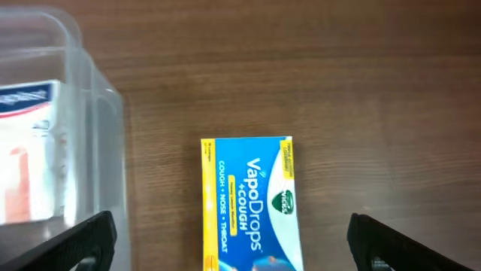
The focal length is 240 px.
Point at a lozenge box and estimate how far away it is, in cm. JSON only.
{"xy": [251, 228], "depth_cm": 19.6}
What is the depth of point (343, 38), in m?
0.275
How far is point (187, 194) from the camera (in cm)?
22.7
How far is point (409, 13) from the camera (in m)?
0.288
